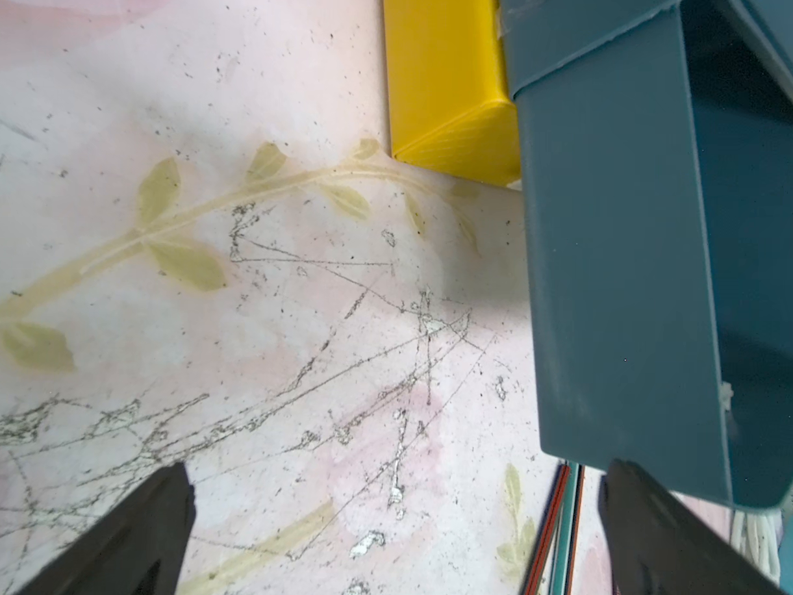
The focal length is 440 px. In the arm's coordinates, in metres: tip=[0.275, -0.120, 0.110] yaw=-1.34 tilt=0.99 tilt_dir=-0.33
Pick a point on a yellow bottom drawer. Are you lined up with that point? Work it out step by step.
Yellow bottom drawer: pixel (445, 31)
Where the gripper would land if lowered vertically: (241, 452)
Error right in the picture ≈ 0.054 m
Error up in the picture ≈ 0.169 m
Picture right, in the arm's axes = (cos(yaw), sin(yaw)) = (cos(-1.34), sin(-1.34)) = (0.229, -0.973)
Picture up, in the arm's axes = (-sin(yaw), cos(yaw)) = (0.973, 0.229)
Move = error right * picture right + error up * picture up = 0.054 * (0.229, -0.973) + 0.169 * (0.973, 0.229) = (0.177, -0.014) m
New position = tip + move = (0.275, -0.120) + (0.177, -0.014) = (0.452, -0.134) m
Length of the move = sqrt(0.177^2 + (-0.014)^2) = 0.178 m
Lined up (within 0.02 m)? 0.178 >= 0.02, so no
